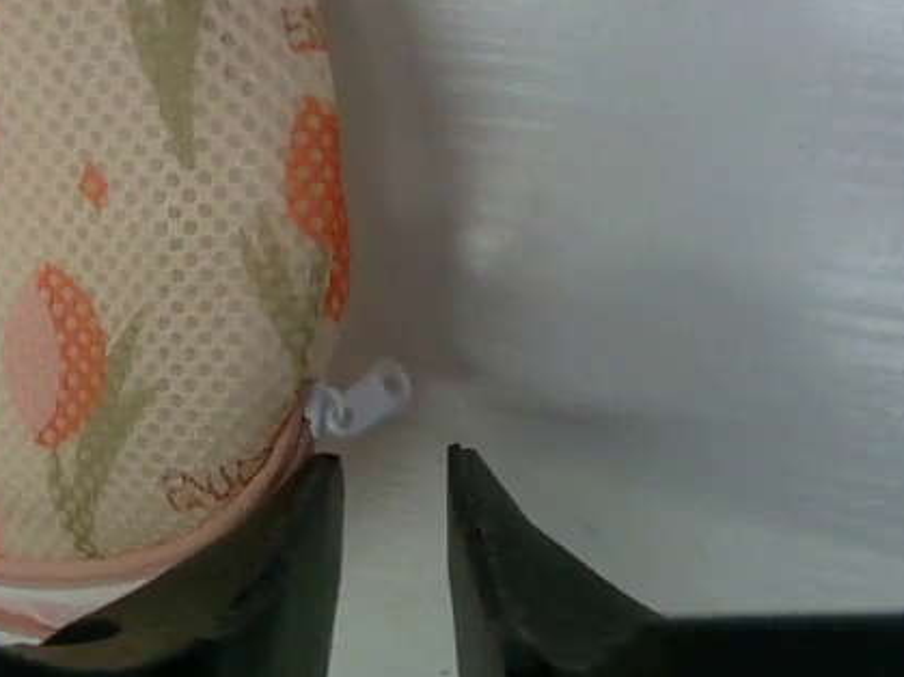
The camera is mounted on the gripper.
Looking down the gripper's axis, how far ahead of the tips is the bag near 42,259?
The bag near 42,259: 1.7 cm.
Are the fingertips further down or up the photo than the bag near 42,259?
The fingertips are further down in the photo.
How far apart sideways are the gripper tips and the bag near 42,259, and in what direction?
Should be 5.4 cm to the left.
